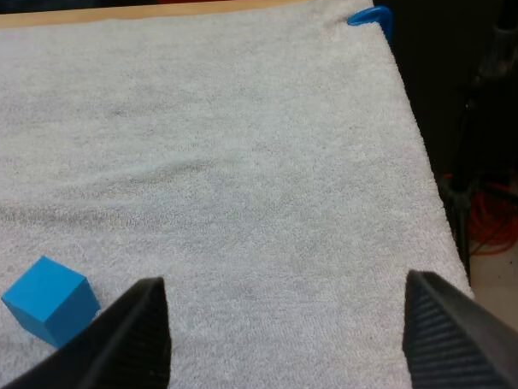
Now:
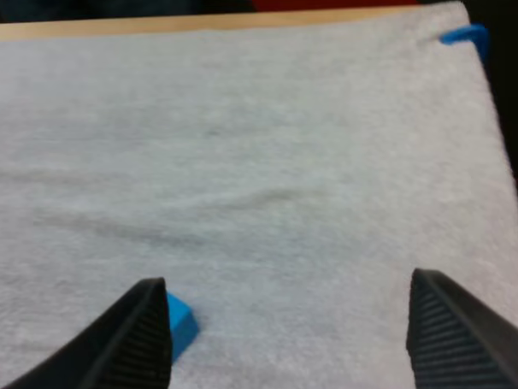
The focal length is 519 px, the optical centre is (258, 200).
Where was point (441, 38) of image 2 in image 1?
[347, 20]
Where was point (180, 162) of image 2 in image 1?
[81, 141]
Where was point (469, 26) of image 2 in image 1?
[373, 9]
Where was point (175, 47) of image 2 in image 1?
[77, 36]
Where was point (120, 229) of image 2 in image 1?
[9, 211]
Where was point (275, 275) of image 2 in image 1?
[185, 243]
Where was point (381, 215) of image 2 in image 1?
[295, 178]
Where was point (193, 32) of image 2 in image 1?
[97, 22]
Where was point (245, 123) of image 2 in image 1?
[152, 102]
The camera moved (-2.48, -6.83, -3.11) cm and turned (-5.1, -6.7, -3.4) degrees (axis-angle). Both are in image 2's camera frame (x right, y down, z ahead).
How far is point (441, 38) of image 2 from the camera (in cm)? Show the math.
Match in image 1: (347, 20)
Lens distortion: small
Without the rotation = (347, 20) rotated by (5.1, 6.7, 3.4) degrees = (428, -32)
Disparity in y = -32 - 38 = -70 px
Pixels from centre = -32 - 200 = -232 px
Depth = (focal length * move down - pixels from centre * move ahead) / disparity = (519 * (-6.83) - (-232) * (-3.11)) / (-70) = (-3544.77 - 721.52) / (-70) = -4266.29 / (-70) = 60.9 cm
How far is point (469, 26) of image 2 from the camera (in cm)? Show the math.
Match in image 1: (373, 9)
Lens distortion: small
Without the rotation = (373, 9) rotated by (5.1, 6.7, 3.4) degrees = (458, -44)
Disparity in y = -44 - 26 = -70 px
Pixels from centre = -44 - 200 = -244 px
Depth = (focal length * move down - pixels from centre * move ahead) / disparity = (519 * (-6.83) - (-244) * (-3.11)) / (-70) = (-3544.77 - 758.84) / (-70) = -4303.61 / (-70) = 61.5 cm
